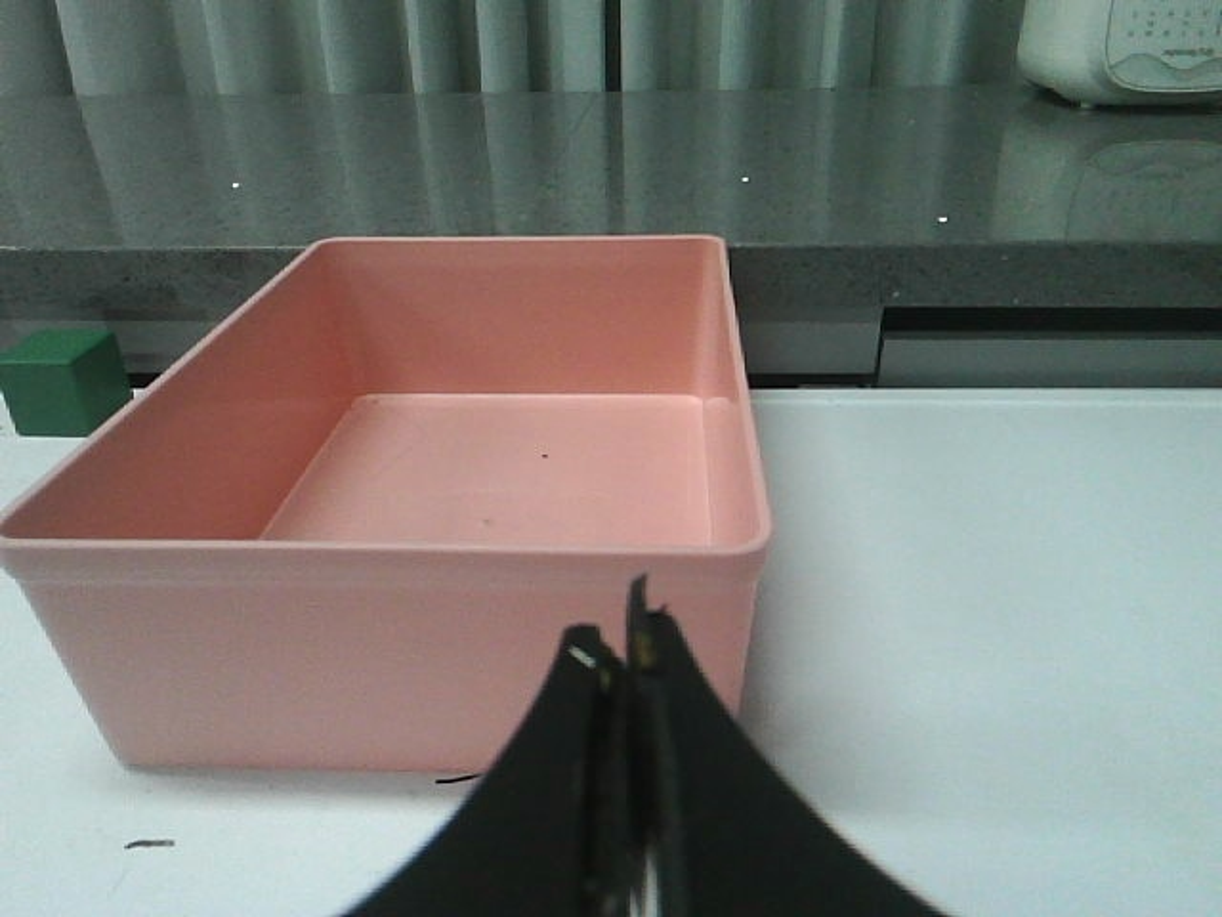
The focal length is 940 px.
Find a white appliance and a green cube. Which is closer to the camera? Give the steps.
White appliance: at (1104, 52), depth: about 87.0 cm
Green cube: at (62, 377), depth: about 54.8 cm
Comparison: 54.8 < 87.0
Closer: green cube
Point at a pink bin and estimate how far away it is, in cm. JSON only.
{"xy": [319, 554], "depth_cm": 27.8}
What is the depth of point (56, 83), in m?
1.195
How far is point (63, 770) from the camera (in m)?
0.337
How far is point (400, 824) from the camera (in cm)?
31.1
